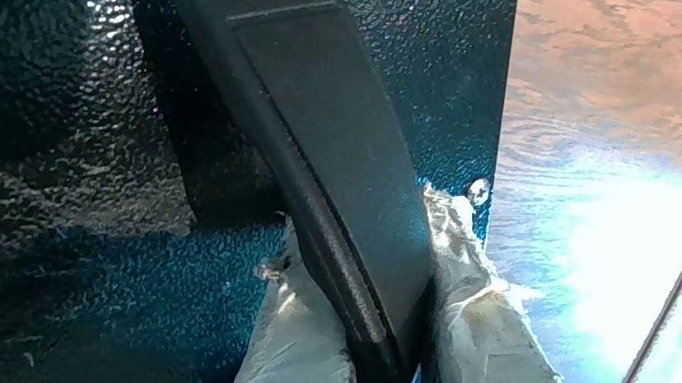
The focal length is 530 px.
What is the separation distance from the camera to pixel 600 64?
0.490 metres

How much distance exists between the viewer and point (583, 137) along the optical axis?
511 mm

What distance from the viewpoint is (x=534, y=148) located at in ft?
1.611

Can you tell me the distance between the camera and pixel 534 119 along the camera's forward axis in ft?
1.570

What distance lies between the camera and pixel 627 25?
488mm
